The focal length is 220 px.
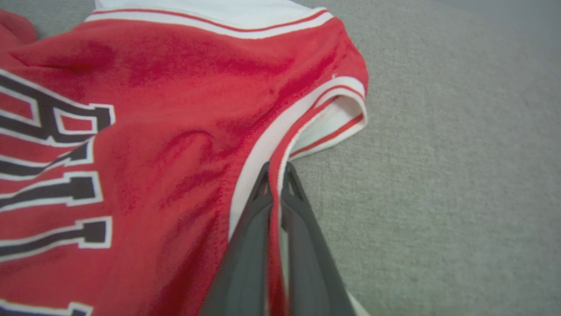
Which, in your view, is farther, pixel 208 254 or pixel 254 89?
pixel 254 89

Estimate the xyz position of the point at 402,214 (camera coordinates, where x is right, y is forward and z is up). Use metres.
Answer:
(0.060, 0.103, -0.028)

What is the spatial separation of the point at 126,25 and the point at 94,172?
0.072 metres

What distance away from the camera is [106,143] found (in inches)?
3.23

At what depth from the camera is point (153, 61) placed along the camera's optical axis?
106 millimetres

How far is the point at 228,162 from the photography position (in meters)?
0.100

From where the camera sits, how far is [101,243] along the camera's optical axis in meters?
0.080

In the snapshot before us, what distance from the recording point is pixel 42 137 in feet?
0.280

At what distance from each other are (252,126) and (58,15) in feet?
0.511

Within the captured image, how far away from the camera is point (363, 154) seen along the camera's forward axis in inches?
4.45

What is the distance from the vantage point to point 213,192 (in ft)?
0.309

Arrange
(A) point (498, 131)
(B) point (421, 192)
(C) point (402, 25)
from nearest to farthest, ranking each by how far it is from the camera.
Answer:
1. (B) point (421, 192)
2. (A) point (498, 131)
3. (C) point (402, 25)

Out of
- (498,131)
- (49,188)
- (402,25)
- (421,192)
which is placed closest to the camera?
(49,188)

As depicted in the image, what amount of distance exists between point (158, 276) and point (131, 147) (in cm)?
5.1

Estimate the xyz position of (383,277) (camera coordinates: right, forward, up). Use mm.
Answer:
(45, 91, -53)

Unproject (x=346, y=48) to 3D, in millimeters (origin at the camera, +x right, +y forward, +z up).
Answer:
(42, 134, 68)

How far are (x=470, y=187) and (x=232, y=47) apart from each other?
15.1 cm

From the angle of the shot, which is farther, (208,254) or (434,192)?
(434,192)

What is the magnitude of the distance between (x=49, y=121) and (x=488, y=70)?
0.914ft

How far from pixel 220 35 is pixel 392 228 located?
134mm

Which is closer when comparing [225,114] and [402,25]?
[225,114]

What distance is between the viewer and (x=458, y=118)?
0.132m

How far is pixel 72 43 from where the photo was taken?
0.089m
